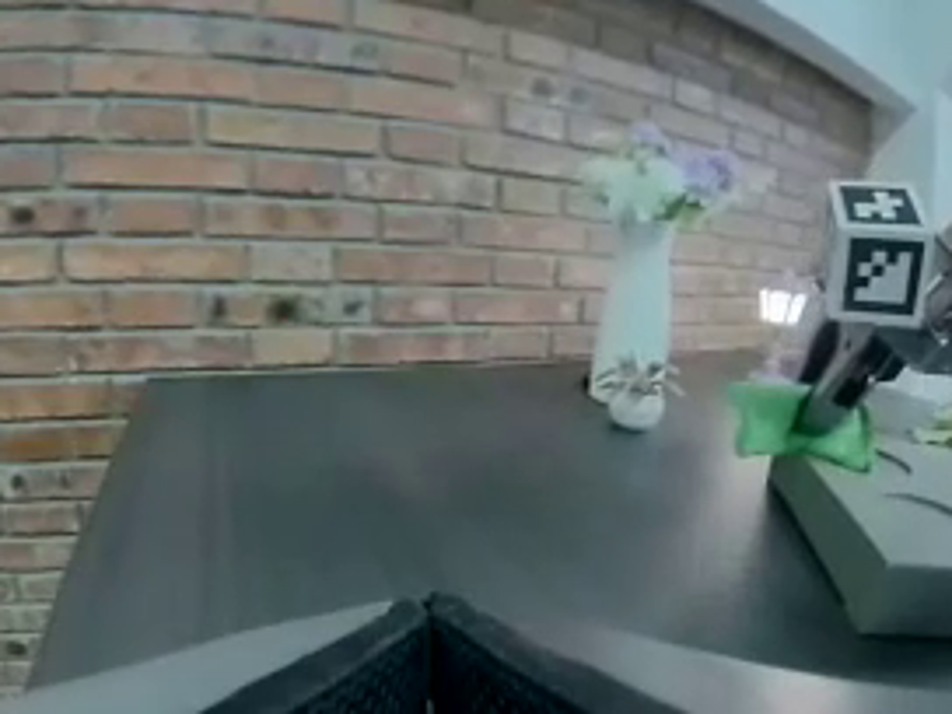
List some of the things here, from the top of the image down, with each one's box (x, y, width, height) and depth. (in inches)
1. purple flower bouquet: [581, 122, 157, 106]; 22.2 in
2. white vase: [588, 220, 88, 182]; 24.5 in
3. white vase: [609, 392, 56, 42]; 21.5 in

